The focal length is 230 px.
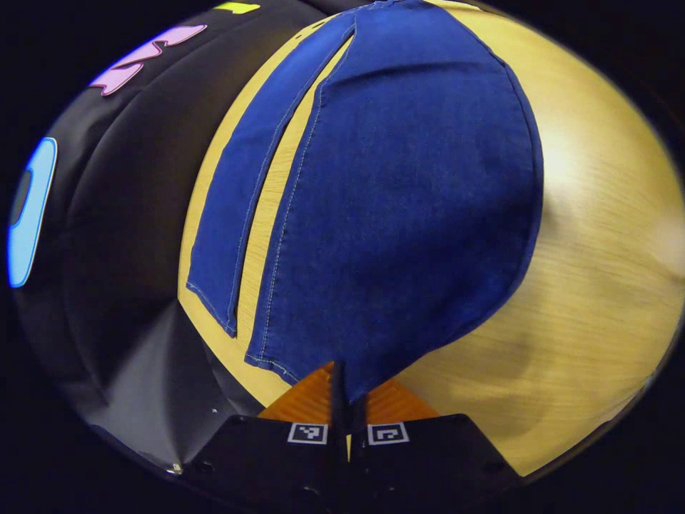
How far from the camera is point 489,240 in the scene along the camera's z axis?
0.10 m

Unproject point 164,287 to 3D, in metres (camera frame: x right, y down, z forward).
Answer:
(-0.451, 0.084, 0.445)

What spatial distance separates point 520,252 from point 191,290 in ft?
1.57

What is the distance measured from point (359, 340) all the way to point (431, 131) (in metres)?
0.16

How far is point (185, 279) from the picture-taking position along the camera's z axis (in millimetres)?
433

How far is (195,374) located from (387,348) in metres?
0.54

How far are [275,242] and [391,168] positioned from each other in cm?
12.6

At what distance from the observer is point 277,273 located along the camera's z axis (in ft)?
0.65

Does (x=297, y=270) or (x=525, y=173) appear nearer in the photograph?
(x=525, y=173)

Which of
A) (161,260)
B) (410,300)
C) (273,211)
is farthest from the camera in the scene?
(161,260)

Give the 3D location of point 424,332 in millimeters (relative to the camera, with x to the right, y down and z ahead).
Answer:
(46, 48, 115)

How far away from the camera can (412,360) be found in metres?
0.12

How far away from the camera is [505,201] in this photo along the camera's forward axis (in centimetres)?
9.0

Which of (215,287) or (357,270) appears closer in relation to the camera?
(357,270)

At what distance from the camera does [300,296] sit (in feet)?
0.59

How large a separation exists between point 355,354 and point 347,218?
4.12 inches

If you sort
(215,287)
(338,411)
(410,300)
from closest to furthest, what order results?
(338,411) → (410,300) → (215,287)

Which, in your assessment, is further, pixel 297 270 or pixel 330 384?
pixel 297 270

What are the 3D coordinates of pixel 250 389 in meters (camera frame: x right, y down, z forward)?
(-0.121, 0.192, 0.230)

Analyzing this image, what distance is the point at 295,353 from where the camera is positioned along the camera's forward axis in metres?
0.18

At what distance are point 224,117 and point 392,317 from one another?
65.6cm

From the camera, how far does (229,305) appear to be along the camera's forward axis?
261mm

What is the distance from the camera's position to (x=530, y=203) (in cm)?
8.2
